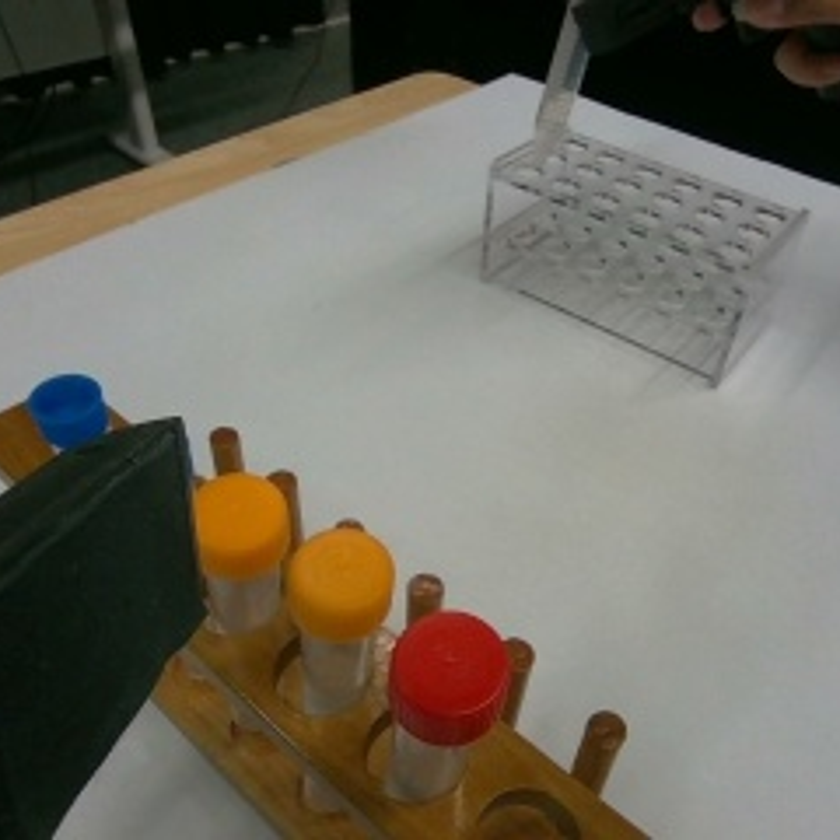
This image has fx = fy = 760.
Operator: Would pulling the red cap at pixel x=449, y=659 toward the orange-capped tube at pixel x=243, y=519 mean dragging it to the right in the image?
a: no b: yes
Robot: a
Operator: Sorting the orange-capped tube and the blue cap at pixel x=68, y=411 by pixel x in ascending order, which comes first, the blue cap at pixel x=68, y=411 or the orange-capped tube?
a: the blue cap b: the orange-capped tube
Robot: a
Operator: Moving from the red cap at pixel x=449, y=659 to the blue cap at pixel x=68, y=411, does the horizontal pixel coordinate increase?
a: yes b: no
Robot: b
